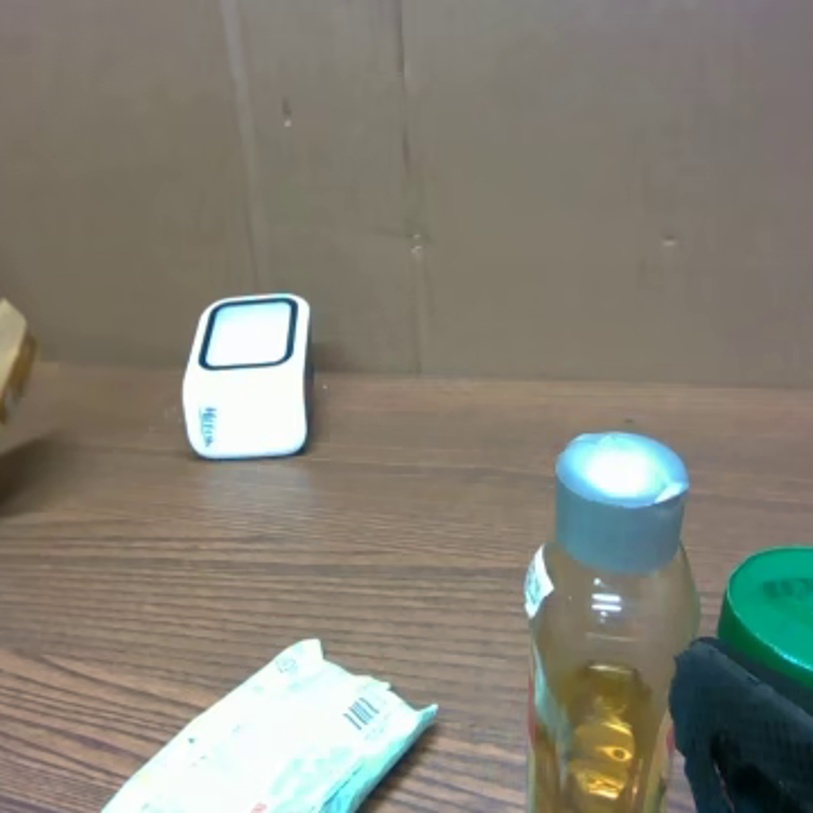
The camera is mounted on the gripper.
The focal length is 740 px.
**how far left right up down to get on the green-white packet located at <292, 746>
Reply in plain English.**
To point right at the green-white packet located at <292, 746>, I need to shift 0.013 m to the left and 0.165 m down.

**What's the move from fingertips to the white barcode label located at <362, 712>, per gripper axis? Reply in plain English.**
In gripper coordinates, the offset from the fingertips to the white barcode label located at <362, 712> is 0.015 m to the right, 0.162 m down and 0.143 m forward.

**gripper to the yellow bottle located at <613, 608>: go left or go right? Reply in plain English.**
In the photo, the yellow bottle located at <613, 608> is found to the right of the gripper.

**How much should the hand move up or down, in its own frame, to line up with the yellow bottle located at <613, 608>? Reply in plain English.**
The up/down move of the end effector in its own frame that lines it up with the yellow bottle located at <613, 608> is 0.049 m down.

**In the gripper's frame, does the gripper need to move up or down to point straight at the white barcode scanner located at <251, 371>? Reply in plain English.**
For pointing at the white barcode scanner located at <251, 371>, the required vertical shift in the gripper's frame is down.

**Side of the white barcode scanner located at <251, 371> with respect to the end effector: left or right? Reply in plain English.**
In this image, the white barcode scanner located at <251, 371> sits on the gripper's left.

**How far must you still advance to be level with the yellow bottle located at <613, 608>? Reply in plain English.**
Counting only the direction the gripper points, the yellow bottle located at <613, 608> is ahead of the jaw tips by 0.071 m.

